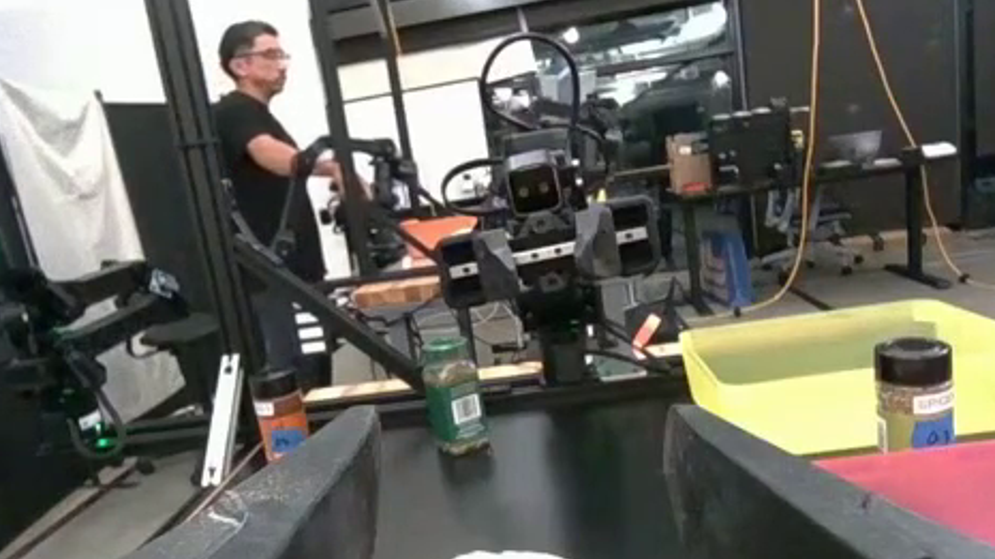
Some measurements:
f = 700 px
Question: Toward which side of the picture must the small cylindrical spice jar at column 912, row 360 be pushed to come into line with the gripper?
1) right
2) left
Answer: 2

Question: Is the gripper to the left or right of the blue label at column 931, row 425 in the image?
1) left
2) right
Answer: 1

Question: Does the gripper undershoot the small cylindrical spice jar with its fingertips when it advances 50 centimetres in its pointing direction?
1) No
2) Yes
Answer: 1

